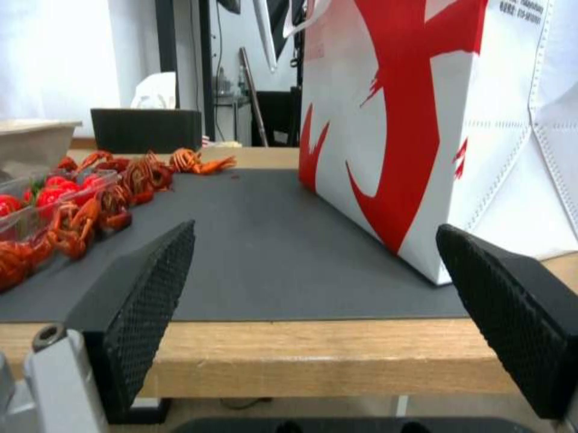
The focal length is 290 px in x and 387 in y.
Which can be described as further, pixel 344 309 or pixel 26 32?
pixel 26 32

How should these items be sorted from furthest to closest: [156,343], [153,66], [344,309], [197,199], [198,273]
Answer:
[153,66] > [197,199] > [198,273] > [344,309] > [156,343]

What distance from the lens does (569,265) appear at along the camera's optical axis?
0.267 m

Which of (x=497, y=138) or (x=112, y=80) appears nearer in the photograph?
(x=497, y=138)

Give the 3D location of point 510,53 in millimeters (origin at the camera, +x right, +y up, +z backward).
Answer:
(157, 88, -205)

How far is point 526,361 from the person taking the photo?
7.8 cm

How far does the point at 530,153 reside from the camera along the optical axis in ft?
0.774

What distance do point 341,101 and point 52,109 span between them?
0.790m

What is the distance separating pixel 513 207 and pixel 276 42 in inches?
49.11

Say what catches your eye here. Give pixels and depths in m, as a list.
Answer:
- takeout bag (422, 119): 0.230 m

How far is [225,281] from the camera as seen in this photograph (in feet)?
0.786

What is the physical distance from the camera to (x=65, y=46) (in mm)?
698

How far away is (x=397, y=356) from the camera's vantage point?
171mm

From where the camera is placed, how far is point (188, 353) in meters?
0.174

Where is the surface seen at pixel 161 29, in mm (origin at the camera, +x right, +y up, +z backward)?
(-386, 422, -865)

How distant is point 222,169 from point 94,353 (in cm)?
50.1

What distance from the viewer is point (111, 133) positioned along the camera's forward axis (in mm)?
679

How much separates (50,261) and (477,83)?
0.367 m
